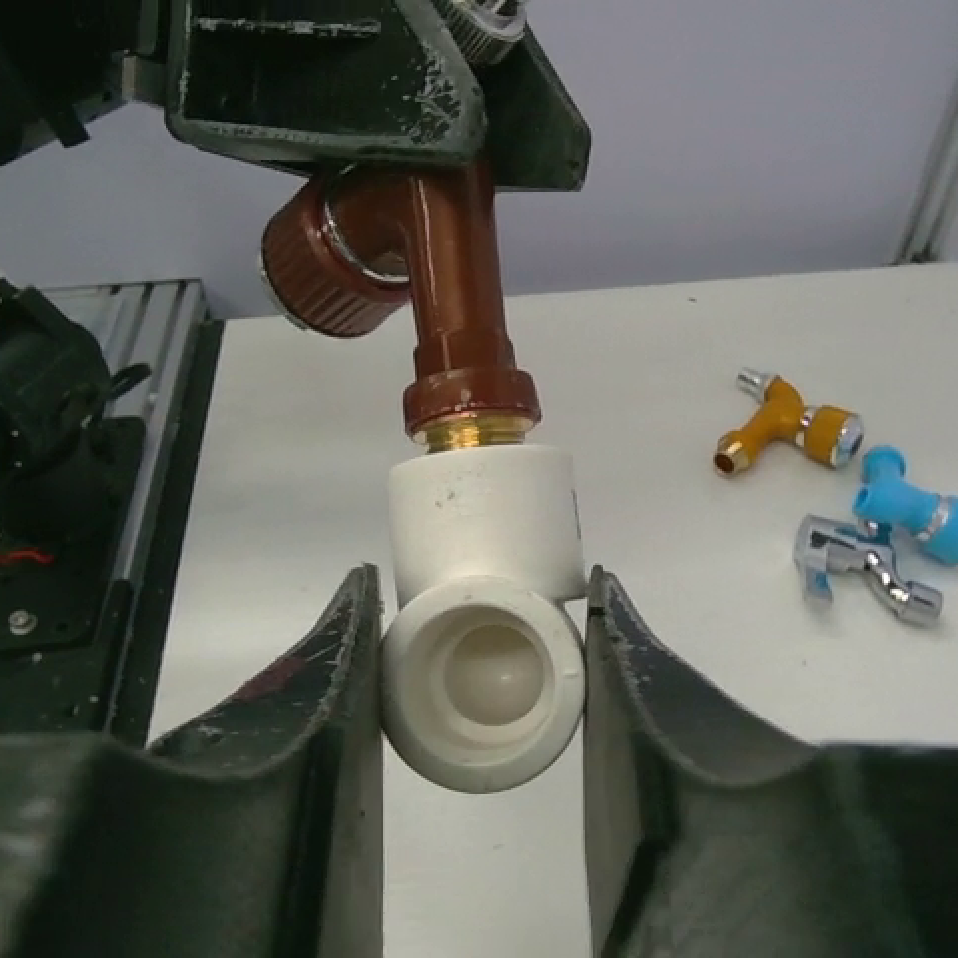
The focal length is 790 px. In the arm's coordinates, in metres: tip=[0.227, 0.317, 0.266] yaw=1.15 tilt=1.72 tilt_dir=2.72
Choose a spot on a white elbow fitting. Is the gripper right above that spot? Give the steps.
White elbow fitting: pixel (483, 649)
Going straight down, the gripper lands at: (497, 591)
Error right in the image ≈ -0.002 m
Error up in the image ≈ -0.036 m
Image right, in the arm's axes = (cos(yaw), sin(yaw)) = (cos(1.15), sin(1.15)) = (0.408, 0.913)
Image up, in the arm's axes = (-sin(yaw), cos(yaw)) = (-0.913, 0.408)
Move = error right × image right + error up × image up = -0.002 × (0.408, 0.913) + (-0.036) × (-0.913, 0.408) = (0.032, -0.017) m
Goal = tip + move = (0.227, 0.317) + (0.032, -0.017) = (0.259, 0.300) m
Length of the move = √(0.032² + (-0.017)²) = 0.036 m
Lined up (within 0.02 m)? 0.036 ≥ 0.02, so no
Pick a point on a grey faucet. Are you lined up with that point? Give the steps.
Grey faucet: pixel (829, 547)
Going straight down, the gripper lands at: (497, 591)
Error right in the image ≈ 0.199 m
Error up in the image ≈ 0.225 m
Image right, in the arm's axes = (cos(yaw), sin(yaw)) = (cos(1.15), sin(1.15)) = (0.408, 0.913)
Image up, in the arm's axes = (-sin(yaw), cos(yaw)) = (-0.913, 0.408)
Move = error right × image right + error up × image up = 0.199 × (0.408, 0.913) + 0.225 × (-0.913, 0.408) = (-0.124, 0.273) m
Goal = tip + move = (0.227, 0.317) + (-0.124, 0.273) = (0.103, 0.590) m
Length of the move = √((-0.124)² + 0.273²) = 0.300 m
Lined up (within 0.02 m)? 0.300 ≥ 0.02, so no
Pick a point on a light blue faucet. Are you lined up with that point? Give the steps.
Light blue faucet: pixel (949, 527)
Going straight down, the gripper lands at: (497, 591)
Error right in the image ≈ 0.268 m
Error up in the image ≈ 0.228 m
Image right, in the arm's axes = (cos(yaw), sin(yaw)) = (cos(1.15), sin(1.15)) = (0.408, 0.913)
Image up, in the arm's axes = (-sin(yaw), cos(yaw)) = (-0.913, 0.408)
Move = error right × image right + error up × image up = 0.268 × (0.408, 0.913) + 0.228 × (-0.913, 0.408) = (-0.099, 0.338) m
Goal = tip + move = (0.227, 0.317) + (-0.099, 0.338) = (0.128, 0.655) m
Length of the move = √((-0.099)² + 0.338²) = 0.352 m
Lined up (within 0.02 m)? 0.352 ≥ 0.02, so no
